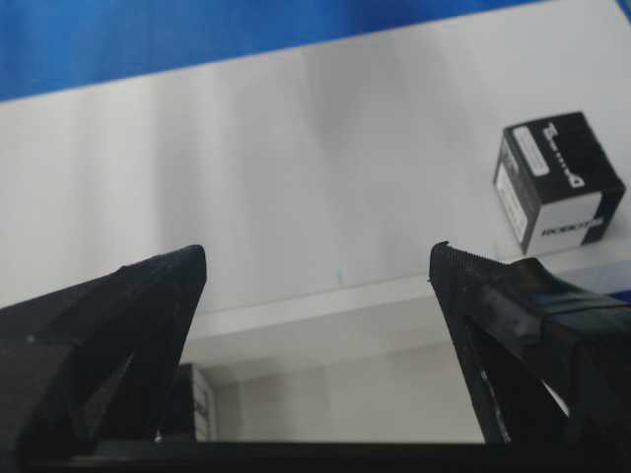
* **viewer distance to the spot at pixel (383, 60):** 48.7 cm
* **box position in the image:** (195, 398)
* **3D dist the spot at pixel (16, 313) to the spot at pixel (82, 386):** 2.0 cm
